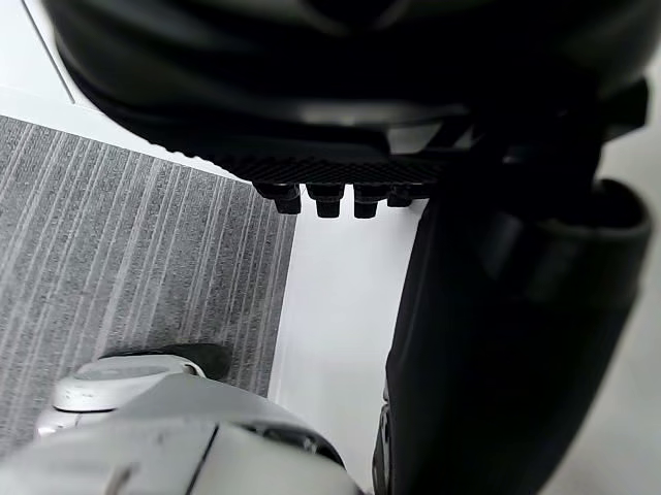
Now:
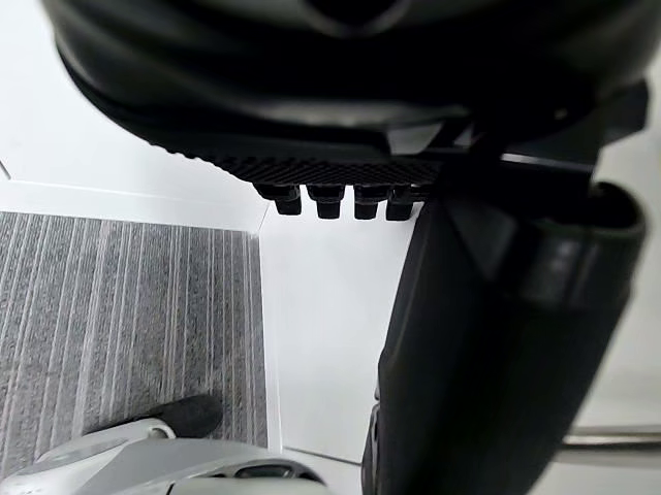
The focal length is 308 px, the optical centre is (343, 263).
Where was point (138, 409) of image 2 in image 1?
[156, 344]
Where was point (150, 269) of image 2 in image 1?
[189, 215]
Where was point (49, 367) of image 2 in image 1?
[84, 287]
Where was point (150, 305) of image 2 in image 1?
[183, 250]
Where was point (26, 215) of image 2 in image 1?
[87, 139]
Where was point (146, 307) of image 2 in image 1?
[179, 251]
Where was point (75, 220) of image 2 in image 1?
[131, 153]
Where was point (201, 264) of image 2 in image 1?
[238, 220]
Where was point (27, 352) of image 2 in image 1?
[68, 269]
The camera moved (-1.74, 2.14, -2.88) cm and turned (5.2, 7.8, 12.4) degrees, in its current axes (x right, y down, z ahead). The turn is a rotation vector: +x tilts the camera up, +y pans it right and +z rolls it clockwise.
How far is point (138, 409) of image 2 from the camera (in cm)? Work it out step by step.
Same point in image 1: (156, 344)
Lens distortion: small
With the camera's turn undone = (156, 344) rotated by (-5.2, -7.8, -12.4) degrees = (114, 433)
Shift in x = 114 - 138 = -24 px
Pixels from centre = 114 - 343 = -229 px
Depth = (focal length · move right - pixels from centre · move ahead) / shift = (308 · (-1.74) - (-229) · (-2.88)) / (-24) = (-535.92 - 659.52) / (-24) = -1195.44 / (-24) = 49.8 cm
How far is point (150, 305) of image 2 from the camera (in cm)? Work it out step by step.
Same point in image 1: (183, 250)
Lens distortion: small
With the camera's turn undone = (183, 250) rotated by (-5.2, -7.8, -12.4) degrees = (129, 321)
Shift in x = 129 - 150 = -21 px
Pixels from centre = 129 - 343 = -214 px
Depth = (focal length · move right - pixels from centre · move ahead) / shift = (308 · (-1.74) - (-214) · (-2.88)) / (-21) = (-535.92 - 616.32) / (-21) = -1152.24 / (-21) = 54.9 cm
